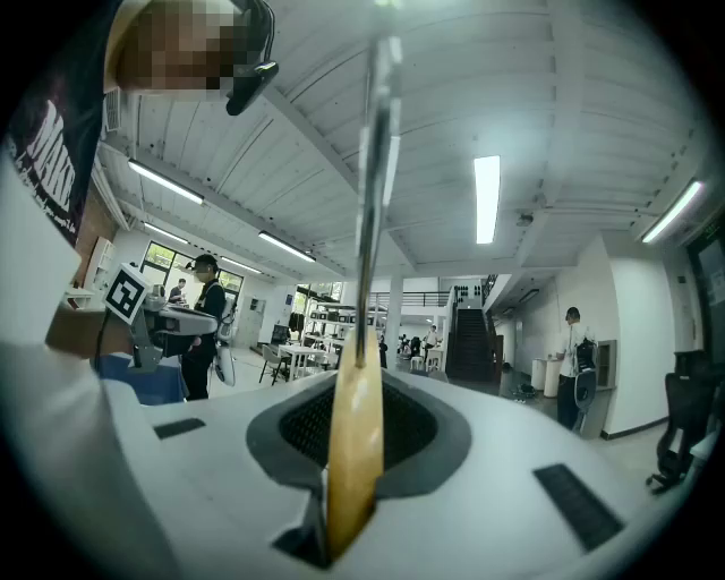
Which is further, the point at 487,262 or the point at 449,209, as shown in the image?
the point at 487,262

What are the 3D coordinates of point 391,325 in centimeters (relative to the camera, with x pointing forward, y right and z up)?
(346.0, 59.9, -80.5)

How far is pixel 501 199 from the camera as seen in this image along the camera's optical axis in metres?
1.512

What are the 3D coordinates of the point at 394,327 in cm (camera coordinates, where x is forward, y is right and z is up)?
(342.8, 66.5, -84.7)

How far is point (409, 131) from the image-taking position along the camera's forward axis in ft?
3.606

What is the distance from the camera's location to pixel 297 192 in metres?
1.968

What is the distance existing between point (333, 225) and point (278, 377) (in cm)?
316.6

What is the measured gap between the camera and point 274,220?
8.673 ft

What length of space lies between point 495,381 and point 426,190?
4756 mm

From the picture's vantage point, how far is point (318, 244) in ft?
10.933

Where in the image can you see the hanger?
[354, 453]

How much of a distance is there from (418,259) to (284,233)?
2697mm

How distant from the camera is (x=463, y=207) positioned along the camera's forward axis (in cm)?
180.2

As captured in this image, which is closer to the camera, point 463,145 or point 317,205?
point 463,145

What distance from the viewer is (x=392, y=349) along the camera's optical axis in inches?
131.30

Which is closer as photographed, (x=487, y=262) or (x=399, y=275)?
(x=487, y=262)

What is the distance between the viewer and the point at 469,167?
127.1 cm

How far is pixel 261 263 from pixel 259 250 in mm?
504
